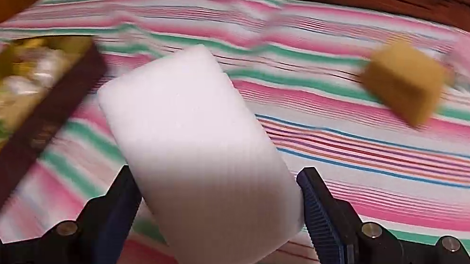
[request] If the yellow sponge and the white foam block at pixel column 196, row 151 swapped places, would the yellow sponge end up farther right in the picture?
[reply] no
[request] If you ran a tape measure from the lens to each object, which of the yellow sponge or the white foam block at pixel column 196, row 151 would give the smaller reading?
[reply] the white foam block
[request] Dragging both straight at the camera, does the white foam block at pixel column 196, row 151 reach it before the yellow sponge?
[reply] yes
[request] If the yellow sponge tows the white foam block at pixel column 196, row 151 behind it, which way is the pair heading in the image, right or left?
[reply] right
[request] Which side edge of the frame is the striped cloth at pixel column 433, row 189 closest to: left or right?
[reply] right
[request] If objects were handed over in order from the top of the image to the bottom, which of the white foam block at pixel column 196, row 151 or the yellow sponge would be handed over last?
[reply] the white foam block
